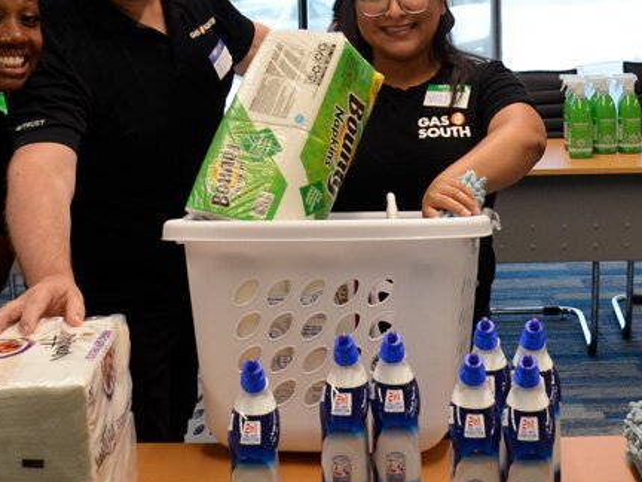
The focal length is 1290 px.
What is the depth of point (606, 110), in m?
4.566
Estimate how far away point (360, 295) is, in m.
1.570
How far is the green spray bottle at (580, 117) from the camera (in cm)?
448.4
